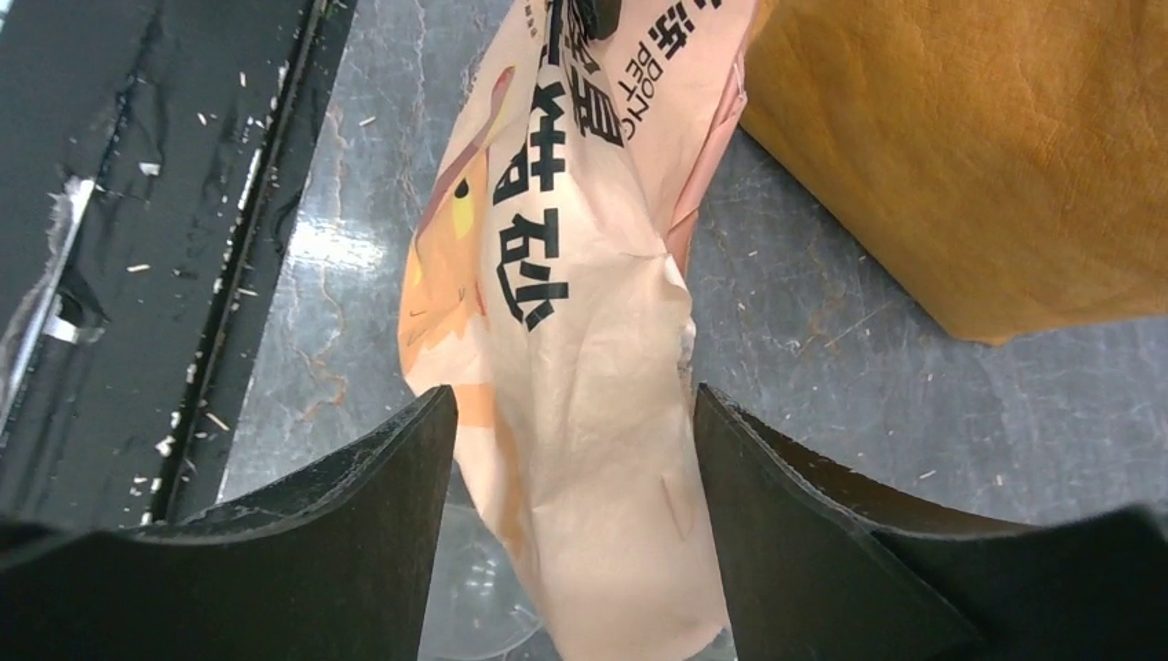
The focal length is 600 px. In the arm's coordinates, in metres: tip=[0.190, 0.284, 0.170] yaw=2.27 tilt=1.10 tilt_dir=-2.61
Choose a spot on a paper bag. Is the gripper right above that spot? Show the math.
Paper bag: pixel (546, 322)
Spot straight below the gripper: (573, 401)
Gap right in the picture ≈ -0.011 m
Gap up in the picture ≈ 0.017 m
Picture right, in the arm's axes = (cos(yaw), sin(yaw)) = (cos(2.27), sin(2.27)) = (-0.644, 0.765)
Picture up, in the arm's axes = (-sin(yaw), cos(yaw)) = (-0.765, -0.644)
Move = gap right × picture right + gap up × picture up = -0.011 × (-0.644, 0.765) + 0.017 × (-0.765, -0.644) = (-0.006, -0.019) m
New position = tip + move = (0.190, 0.284) + (-0.006, -0.019) = (0.184, 0.265) m
Length of the move = √((-0.006)² + (-0.019)²) = 0.01992 m
Lined up (within 0.02 m)? 0.01992 < 0.02, so yes
